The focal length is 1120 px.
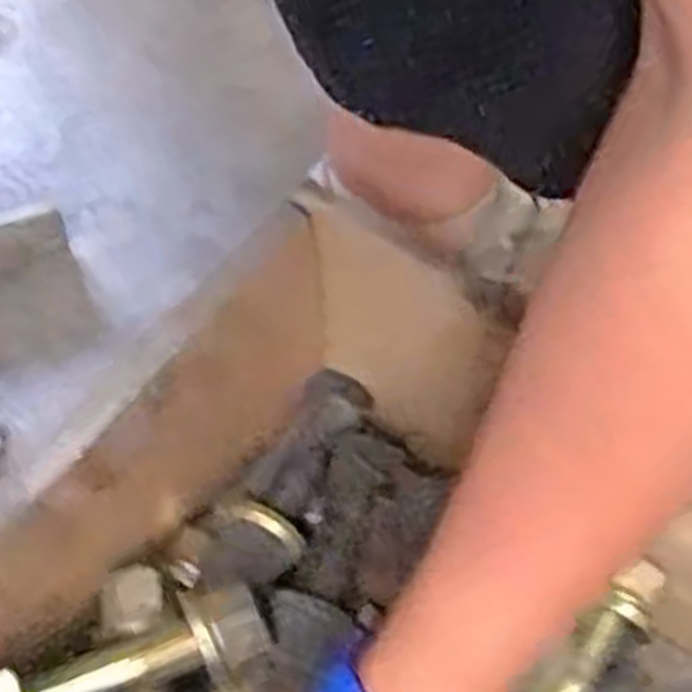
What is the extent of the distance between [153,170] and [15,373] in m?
0.163

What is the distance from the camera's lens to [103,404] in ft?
1.453

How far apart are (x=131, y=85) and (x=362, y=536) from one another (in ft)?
1.174

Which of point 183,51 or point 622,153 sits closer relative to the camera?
point 622,153

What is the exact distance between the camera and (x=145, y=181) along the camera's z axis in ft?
2.330

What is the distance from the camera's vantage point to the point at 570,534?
0.308 m

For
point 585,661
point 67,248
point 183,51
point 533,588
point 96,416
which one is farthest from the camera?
point 183,51

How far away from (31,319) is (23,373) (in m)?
0.035

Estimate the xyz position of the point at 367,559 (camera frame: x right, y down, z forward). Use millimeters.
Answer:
(10, 106, 546)

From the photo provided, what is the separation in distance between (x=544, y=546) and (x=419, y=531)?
0.233 meters

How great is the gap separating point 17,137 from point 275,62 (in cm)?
17.0

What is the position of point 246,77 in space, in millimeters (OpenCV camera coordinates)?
(-64, -169, 737)

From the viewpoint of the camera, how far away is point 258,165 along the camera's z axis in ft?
2.355

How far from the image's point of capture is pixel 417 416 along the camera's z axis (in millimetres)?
565

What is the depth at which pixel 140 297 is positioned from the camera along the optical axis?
66.9 centimetres

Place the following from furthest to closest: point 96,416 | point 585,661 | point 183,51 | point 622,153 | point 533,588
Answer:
point 183,51 → point 585,661 → point 96,416 → point 533,588 → point 622,153

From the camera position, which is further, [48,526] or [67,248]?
[67,248]

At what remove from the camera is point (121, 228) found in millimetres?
693

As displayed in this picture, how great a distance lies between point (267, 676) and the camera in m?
0.520

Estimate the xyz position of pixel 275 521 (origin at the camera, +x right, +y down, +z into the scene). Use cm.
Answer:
(-3.3, 8.3, 52.1)

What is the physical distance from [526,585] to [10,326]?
0.421 meters

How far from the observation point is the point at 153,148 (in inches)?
28.45

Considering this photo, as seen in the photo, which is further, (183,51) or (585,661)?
(183,51)
